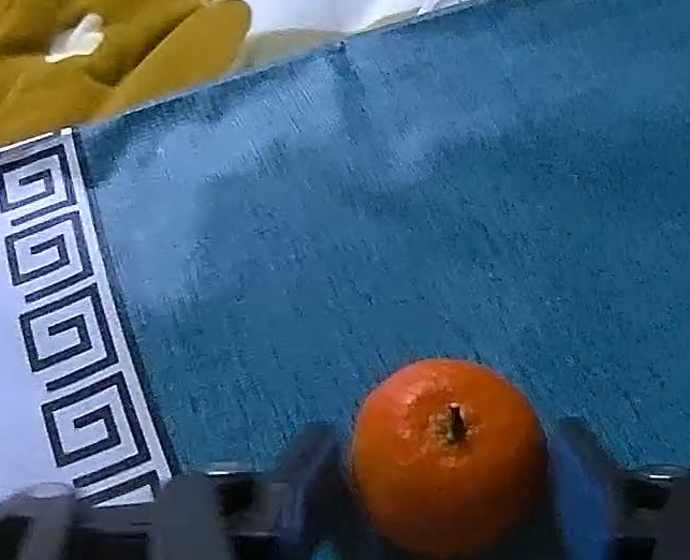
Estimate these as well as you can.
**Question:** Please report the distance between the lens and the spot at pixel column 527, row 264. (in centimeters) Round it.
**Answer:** Roughly 20 centimetres from the viewpoint.

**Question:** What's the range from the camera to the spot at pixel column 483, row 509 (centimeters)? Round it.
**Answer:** Roughly 14 centimetres.

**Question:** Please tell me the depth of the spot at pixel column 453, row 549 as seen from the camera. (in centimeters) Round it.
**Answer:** 15 centimetres, roughly.

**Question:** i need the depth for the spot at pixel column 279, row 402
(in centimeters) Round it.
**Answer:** Looks like 18 centimetres.

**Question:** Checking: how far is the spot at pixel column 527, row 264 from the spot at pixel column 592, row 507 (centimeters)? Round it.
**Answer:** It comes to 10 centimetres.

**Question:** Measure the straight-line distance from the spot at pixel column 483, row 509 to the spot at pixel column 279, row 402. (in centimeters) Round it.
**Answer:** Around 6 centimetres, point to point.

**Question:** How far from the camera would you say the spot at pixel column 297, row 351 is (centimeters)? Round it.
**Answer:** Somewhere near 19 centimetres.

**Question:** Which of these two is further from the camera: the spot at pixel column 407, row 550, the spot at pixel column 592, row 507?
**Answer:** Probably the spot at pixel column 407, row 550.

